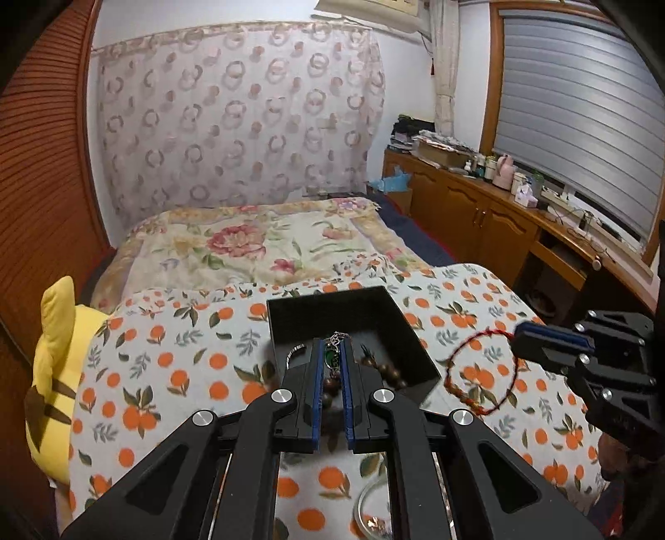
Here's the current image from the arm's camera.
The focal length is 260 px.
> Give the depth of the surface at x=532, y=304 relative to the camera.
120.6 cm.
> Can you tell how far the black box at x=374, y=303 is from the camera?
28.5 cm.
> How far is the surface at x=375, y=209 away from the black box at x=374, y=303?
116.2 cm.
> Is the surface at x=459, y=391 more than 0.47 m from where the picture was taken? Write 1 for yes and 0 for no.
0
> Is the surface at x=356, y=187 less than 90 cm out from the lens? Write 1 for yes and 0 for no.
0
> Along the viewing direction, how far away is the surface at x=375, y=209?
134.9 cm.
